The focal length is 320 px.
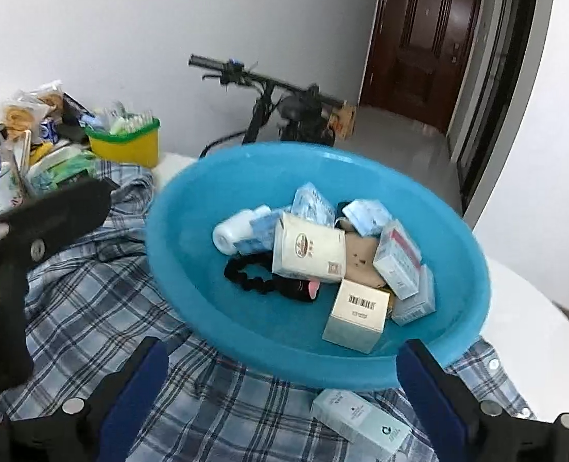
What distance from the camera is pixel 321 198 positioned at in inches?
15.84

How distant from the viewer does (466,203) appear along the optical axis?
2137mm

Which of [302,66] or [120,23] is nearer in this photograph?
[120,23]

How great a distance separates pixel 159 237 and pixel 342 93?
3250mm

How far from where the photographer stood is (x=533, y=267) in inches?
52.49

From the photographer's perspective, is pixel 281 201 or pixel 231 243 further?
pixel 281 201

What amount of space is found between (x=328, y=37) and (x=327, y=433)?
2542 mm

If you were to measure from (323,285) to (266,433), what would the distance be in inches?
6.97

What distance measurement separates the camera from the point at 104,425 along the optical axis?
0.058 metres

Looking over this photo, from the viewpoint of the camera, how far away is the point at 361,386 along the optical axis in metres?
0.172

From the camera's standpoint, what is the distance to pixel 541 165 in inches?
42.72

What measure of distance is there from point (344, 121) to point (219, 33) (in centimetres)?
185.1

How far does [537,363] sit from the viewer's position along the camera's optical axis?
29.4cm

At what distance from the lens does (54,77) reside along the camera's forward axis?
554 mm

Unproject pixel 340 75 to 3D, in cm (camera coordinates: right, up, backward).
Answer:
(53.3, 150.4, -275.5)

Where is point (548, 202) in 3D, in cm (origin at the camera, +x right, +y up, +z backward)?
(128.3, 16.7, -114.2)

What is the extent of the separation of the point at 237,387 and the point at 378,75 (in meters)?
4.173

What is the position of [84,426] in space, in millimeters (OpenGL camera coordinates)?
(-52, -49, -58)

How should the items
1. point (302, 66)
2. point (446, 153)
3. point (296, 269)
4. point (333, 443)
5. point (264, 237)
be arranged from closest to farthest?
1. point (333, 443)
2. point (296, 269)
3. point (264, 237)
4. point (302, 66)
5. point (446, 153)

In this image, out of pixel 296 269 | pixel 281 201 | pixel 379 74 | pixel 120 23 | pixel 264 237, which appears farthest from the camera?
pixel 379 74

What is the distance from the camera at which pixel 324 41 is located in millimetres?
2070

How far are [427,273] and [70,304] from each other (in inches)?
15.87
